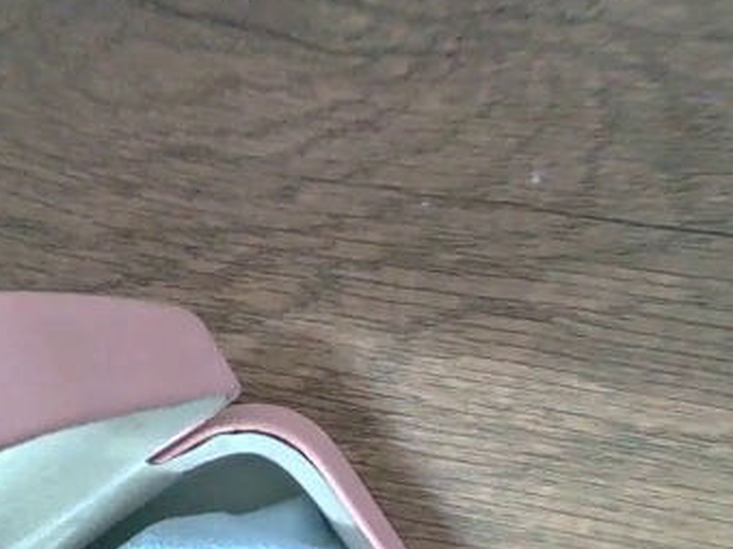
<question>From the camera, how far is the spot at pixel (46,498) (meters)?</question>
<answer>Approximately 0.113 meters.</answer>
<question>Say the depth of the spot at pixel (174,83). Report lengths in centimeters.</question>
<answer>Approximately 13.4 centimeters.</answer>
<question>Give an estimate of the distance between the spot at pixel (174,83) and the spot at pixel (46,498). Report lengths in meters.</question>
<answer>Approximately 0.067 meters.</answer>
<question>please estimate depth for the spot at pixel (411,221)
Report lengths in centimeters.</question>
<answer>Approximately 13.3 centimeters.</answer>
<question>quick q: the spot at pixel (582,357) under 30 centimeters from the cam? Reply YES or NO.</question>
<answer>YES.</answer>
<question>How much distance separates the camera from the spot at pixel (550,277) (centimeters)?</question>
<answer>Approximately 13.3 centimeters.</answer>
